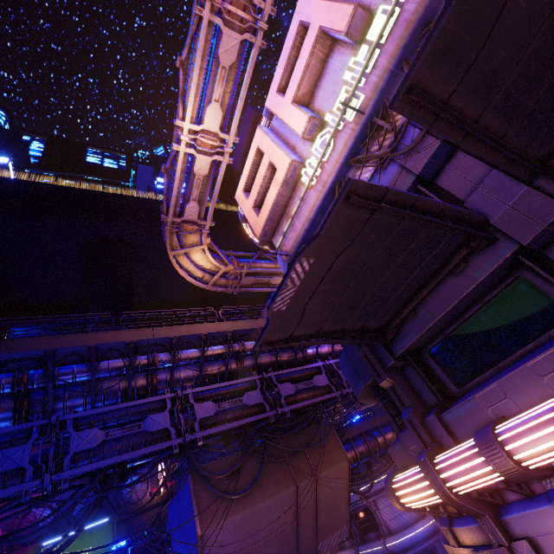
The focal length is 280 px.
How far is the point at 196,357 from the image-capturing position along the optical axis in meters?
15.1

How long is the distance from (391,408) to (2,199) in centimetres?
7226

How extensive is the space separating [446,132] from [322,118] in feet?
19.9

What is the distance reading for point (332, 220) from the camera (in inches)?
165

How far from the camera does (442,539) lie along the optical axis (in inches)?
303

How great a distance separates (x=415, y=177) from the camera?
7.47 meters

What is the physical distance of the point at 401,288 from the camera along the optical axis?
22.5 ft

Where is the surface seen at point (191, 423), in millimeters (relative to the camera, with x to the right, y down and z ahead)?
(-4232, 7283, 13750)

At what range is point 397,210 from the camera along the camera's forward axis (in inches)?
173

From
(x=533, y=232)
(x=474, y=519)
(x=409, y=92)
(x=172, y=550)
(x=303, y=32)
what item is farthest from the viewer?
(x=172, y=550)

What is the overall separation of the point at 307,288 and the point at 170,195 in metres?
12.5

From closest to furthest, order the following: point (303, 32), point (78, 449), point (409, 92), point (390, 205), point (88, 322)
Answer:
point (409, 92), point (390, 205), point (303, 32), point (78, 449), point (88, 322)

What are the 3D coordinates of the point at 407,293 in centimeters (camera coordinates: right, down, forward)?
(332, 41, 706)

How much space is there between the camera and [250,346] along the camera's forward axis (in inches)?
669

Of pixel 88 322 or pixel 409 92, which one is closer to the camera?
pixel 409 92

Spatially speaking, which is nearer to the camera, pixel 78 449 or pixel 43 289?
pixel 78 449

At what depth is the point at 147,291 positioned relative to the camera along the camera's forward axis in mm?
76375

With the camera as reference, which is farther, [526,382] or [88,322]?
[88,322]

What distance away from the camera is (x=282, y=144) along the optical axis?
10414mm

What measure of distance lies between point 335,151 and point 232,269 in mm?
12968

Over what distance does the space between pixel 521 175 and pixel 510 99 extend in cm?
191

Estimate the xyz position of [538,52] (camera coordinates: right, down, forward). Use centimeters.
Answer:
(339, -291, 359)

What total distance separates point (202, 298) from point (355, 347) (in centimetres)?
6913
